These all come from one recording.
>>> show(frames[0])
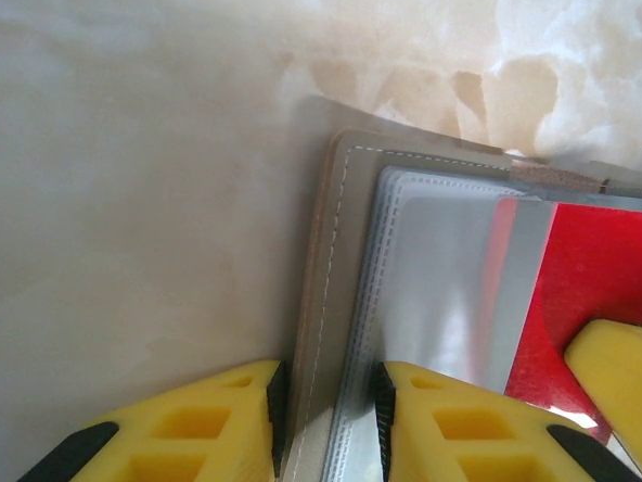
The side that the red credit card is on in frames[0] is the right.
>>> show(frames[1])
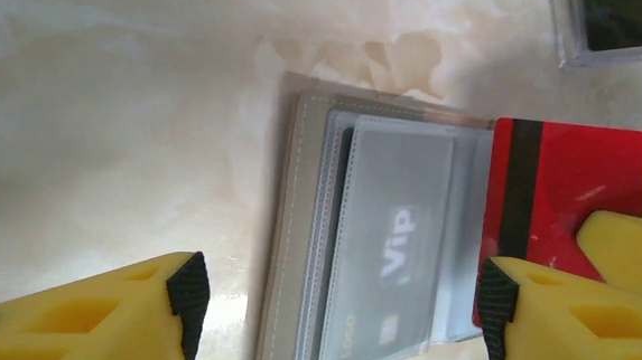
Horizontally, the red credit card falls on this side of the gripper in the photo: right
